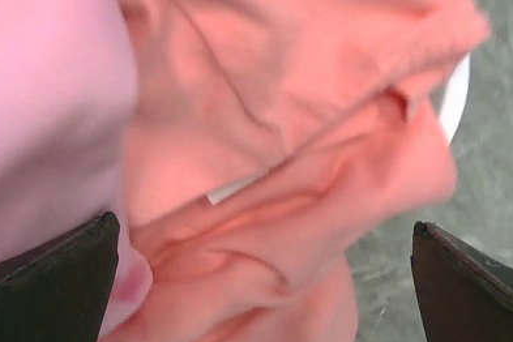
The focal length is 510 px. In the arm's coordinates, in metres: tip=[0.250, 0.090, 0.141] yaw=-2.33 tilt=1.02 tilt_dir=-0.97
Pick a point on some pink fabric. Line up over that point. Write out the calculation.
Pink fabric: at (293, 20)
Where the gripper would land: (230, 228)
Offset right in the picture ~ 0.008 m
Offset up in the picture ~ 0.066 m
Picture right, in the arm's axes = (cos(yaw), sin(yaw)) = (cos(-2.33), sin(-2.33)) = (-0.688, -0.725)
Picture up, in the arm's axes = (-sin(yaw), cos(yaw)) = (0.725, -0.688)
Move = offset right * picture right + offset up * picture up = 0.008 * (-0.688, -0.725) + 0.066 * (0.725, -0.688) = (0.042, -0.051) m
New position = tip + move = (0.250, 0.090) + (0.042, -0.051) = (0.292, 0.039) m
Length of the move = sqrt(0.042**2 + (-0.051)**2) = 0.066 m
Already lined up (within 0.02 m)? 0.066 >= 0.02, so no
